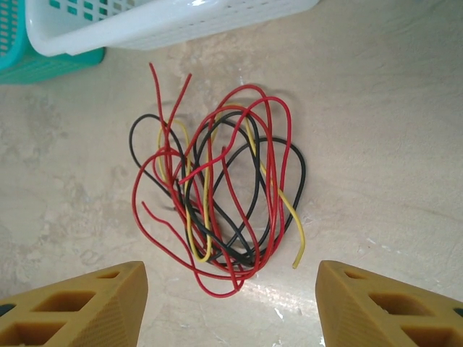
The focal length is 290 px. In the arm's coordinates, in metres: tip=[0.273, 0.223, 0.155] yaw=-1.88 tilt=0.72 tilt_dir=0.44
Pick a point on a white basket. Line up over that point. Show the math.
White basket: at (74, 37)
Where the gripper would land: (330, 223)
Gap right in the picture: about -0.151 m
Gap up in the picture: about 0.134 m
Picture right, in the arm's axes = (cos(yaw), sin(yaw)) = (cos(-1.88), sin(-1.88)) = (-0.304, -0.953)
Picture up, in the arm's axes = (-sin(yaw), cos(yaw)) = (0.953, -0.304)
Move = gap right * picture right + gap up * picture up = -0.151 * (-0.304, -0.953) + 0.134 * (0.953, -0.304) = (0.174, 0.103) m
Goal = tip + move = (0.273, 0.223) + (0.174, 0.103) = (0.447, 0.326) m
Length of the move = sqrt(0.174^2 + 0.103^2) = 0.202 m
Lined up before moving (within 0.02 m)? 0.202 >= 0.02, so no
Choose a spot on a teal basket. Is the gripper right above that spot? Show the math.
Teal basket: at (36, 70)
Where the gripper would land: (330, 223)
Gap right in the picture: about -0.321 m
Gap up in the picture: about 0.164 m
Picture right, in the arm's axes = (cos(yaw), sin(yaw)) = (cos(-1.88), sin(-1.88)) = (-0.304, -0.953)
Picture up, in the arm's axes = (-sin(yaw), cos(yaw)) = (0.953, -0.304)
Move = gap right * picture right + gap up * picture up = -0.321 * (-0.304, -0.953) + 0.164 * (0.953, -0.304) = (0.254, 0.256) m
Goal = tip + move = (0.273, 0.223) + (0.254, 0.256) = (0.527, 0.479) m
Length of the move = sqrt(0.254^2 + 0.256^2) = 0.361 m
Lined up (within 0.02 m)? 0.361 >= 0.02, so no
